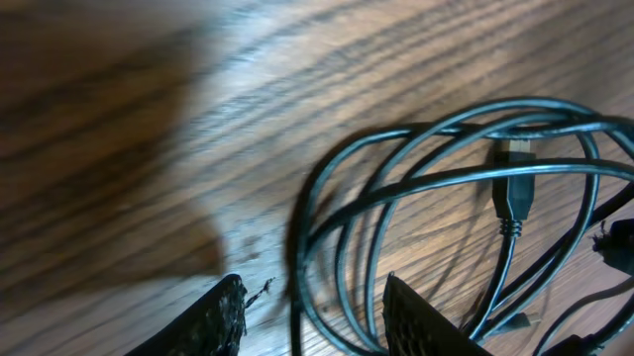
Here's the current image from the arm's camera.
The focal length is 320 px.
To be level with the smaller plug at pixel 615,243, the gripper must still advance 3.6cm.
Relative to my fingers, the smaller plug at pixel 615,243 is on my right.
